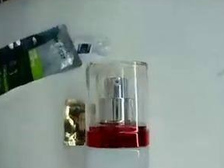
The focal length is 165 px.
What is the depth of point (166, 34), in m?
0.32
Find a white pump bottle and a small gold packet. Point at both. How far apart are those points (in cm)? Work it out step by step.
White pump bottle: at (117, 152), depth ≈ 8.6 cm
Small gold packet: at (75, 122), depth ≈ 21.2 cm
Difference across the image ≈ 5.6 cm
Depth difference = 21.2 − 8.6 = 12.6 cm
Total distance = √(difference across the image² + depth difference²) = √(5.6² + 12.6²) = 13.8 cm
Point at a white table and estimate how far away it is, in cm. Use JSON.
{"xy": [199, 51], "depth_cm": 30.8}
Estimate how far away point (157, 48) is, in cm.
29.0
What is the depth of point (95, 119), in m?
0.09
